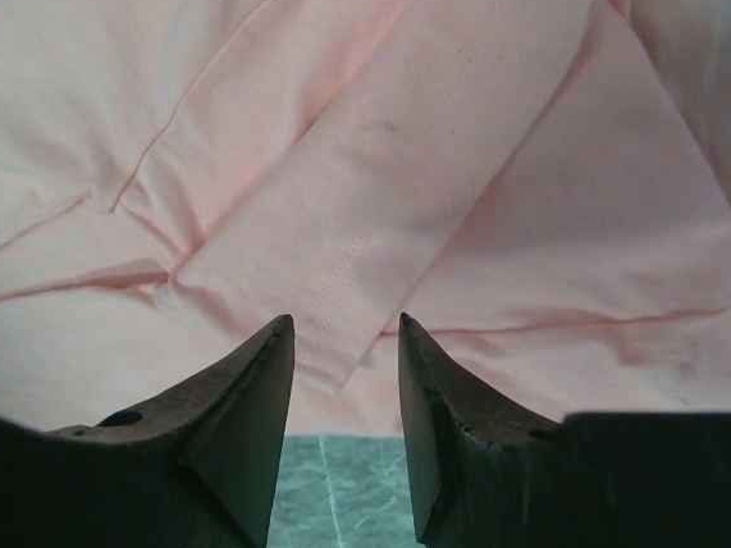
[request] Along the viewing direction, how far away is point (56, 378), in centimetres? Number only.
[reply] 33
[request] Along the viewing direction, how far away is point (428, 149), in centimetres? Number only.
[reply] 17
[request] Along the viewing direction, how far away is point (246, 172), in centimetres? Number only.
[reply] 20
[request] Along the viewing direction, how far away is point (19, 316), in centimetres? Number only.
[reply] 30
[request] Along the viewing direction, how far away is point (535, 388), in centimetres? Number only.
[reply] 19
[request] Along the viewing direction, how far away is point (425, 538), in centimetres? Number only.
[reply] 9
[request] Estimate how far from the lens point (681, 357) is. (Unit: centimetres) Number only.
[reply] 16
